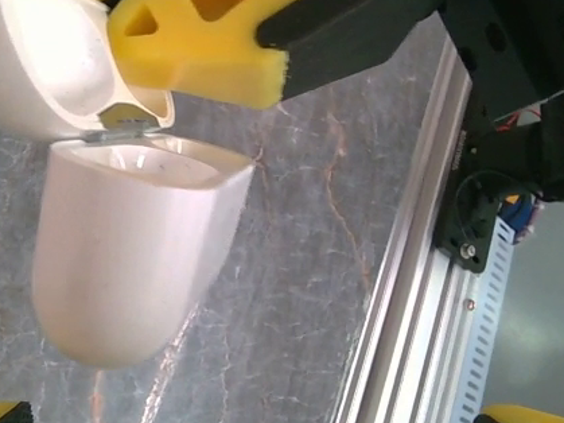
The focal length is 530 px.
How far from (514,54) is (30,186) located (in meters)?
0.247

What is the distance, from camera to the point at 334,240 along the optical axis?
0.408 m

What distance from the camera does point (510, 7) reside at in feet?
0.362

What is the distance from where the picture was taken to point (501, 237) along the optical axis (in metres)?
0.549

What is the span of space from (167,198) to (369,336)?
37.8 cm

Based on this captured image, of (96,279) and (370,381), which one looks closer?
(96,279)

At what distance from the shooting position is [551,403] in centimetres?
57.6

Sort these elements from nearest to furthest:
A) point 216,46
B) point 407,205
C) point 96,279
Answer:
1. point 96,279
2. point 216,46
3. point 407,205

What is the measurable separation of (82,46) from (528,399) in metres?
0.593

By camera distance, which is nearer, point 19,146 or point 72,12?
point 72,12

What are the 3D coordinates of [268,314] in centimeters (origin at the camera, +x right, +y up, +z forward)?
(-1.0, -7.1, 36.2)

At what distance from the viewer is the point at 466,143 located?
1.695 ft

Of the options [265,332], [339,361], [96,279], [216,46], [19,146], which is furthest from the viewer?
[339,361]

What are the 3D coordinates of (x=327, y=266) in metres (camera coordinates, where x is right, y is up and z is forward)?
(0.034, -0.041, 0.401)

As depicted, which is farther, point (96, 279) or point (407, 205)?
point (407, 205)

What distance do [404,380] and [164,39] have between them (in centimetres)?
40.4

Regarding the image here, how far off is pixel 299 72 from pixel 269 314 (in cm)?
28.4

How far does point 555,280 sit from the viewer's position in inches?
23.89

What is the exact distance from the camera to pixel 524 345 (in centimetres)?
55.7

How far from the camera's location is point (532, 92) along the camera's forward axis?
11.4 cm

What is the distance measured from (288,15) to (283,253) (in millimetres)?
301

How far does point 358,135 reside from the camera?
1.433ft

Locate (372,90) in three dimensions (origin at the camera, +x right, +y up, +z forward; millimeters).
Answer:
(75, 100, 452)
